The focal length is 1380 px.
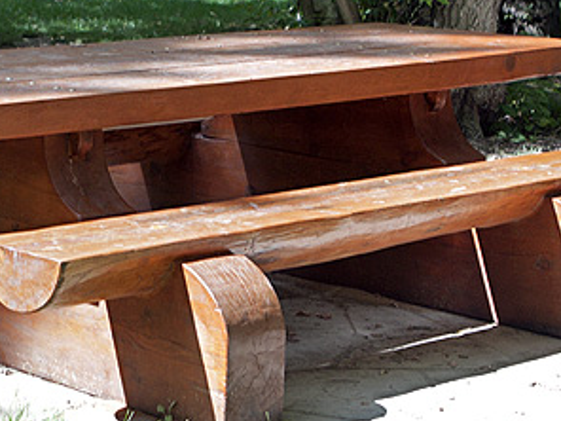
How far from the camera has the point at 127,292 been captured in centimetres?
357

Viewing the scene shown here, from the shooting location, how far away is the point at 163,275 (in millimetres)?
3620

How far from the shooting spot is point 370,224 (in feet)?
13.2

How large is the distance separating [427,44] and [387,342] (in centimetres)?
127

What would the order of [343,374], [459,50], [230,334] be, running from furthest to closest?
[459,50]
[343,374]
[230,334]

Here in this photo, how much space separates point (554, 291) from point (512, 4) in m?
5.10

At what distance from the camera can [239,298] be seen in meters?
3.56

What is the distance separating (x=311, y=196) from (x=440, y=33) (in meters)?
1.80

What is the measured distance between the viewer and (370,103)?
530cm

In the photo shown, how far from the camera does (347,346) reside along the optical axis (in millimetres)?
4593

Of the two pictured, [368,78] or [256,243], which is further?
[368,78]

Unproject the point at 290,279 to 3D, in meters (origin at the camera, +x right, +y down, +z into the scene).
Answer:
(0.04, 0.27, 5.47)

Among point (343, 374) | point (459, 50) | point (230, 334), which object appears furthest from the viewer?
point (459, 50)

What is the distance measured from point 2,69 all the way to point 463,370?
68.2 inches

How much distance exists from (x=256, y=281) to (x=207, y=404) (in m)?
0.35

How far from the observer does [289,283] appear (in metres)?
5.40

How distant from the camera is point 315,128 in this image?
548cm

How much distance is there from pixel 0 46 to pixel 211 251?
7.25 meters

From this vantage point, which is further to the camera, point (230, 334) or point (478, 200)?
point (478, 200)

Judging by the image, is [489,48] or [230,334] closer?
[230,334]

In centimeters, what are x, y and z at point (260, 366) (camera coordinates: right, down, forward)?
(-5, 41, 363)

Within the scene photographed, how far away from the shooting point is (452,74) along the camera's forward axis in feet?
15.7

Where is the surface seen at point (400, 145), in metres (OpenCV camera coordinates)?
(0.45, -0.24, 5.24)
